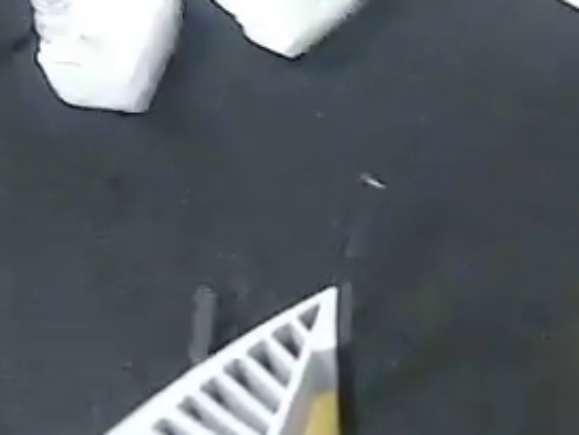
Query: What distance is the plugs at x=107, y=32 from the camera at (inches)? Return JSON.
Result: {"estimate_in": 13}
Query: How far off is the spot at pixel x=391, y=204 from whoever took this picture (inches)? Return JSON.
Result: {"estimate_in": 12}
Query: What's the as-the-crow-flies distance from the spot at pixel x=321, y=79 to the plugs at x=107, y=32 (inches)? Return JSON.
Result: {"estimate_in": 3}
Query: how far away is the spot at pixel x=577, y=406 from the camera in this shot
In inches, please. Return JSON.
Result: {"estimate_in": 10}
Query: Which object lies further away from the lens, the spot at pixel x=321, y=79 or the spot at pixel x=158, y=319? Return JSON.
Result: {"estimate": "spot at pixel x=321, y=79"}
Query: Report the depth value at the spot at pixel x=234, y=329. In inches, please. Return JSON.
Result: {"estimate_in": 11}
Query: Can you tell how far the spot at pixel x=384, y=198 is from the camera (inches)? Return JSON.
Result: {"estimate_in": 12}
